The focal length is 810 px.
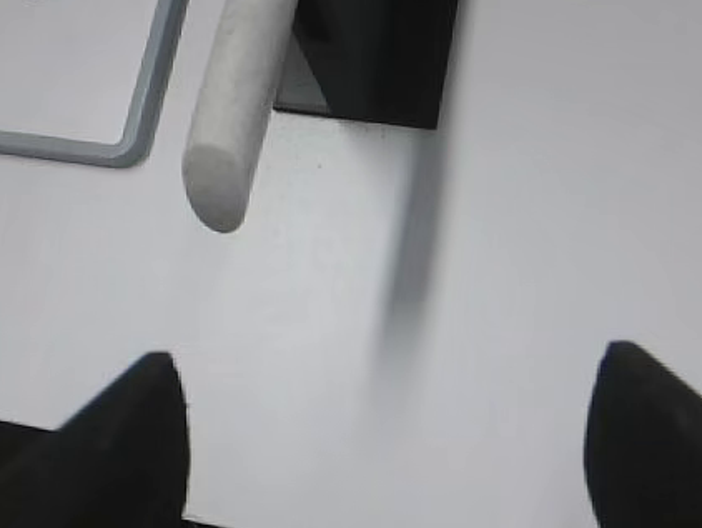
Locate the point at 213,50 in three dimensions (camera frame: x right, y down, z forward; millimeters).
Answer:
(-38, -59, 228)

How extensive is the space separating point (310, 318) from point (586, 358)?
0.390 feet

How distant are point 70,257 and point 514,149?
0.21 m

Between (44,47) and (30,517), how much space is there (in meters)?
0.37

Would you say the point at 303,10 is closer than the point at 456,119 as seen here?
Yes

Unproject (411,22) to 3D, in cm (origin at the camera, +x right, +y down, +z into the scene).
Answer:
(2.8, -11.2, 37.7)

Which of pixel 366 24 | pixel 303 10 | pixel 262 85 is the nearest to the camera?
pixel 262 85

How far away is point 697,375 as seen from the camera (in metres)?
0.33

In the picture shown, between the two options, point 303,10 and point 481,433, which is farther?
point 481,433

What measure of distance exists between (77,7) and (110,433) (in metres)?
0.36

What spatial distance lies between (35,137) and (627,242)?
276 millimetres

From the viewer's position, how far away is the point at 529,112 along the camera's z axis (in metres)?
0.36

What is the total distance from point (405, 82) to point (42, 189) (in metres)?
0.18

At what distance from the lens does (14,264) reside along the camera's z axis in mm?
389

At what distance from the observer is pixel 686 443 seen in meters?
0.09

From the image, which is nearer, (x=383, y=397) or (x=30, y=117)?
(x=383, y=397)

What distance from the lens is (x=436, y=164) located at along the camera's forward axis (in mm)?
365

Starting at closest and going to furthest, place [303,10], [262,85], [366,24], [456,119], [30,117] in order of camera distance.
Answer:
[262,85] < [303,10] < [366,24] < [456,119] < [30,117]

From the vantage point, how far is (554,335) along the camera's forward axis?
0.34 metres

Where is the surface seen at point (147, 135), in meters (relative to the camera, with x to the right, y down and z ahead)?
(-0.096, -0.061, 0.390)

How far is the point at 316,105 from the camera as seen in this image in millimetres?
378

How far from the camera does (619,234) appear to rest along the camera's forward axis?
1.127 feet

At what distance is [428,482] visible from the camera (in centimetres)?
33.6
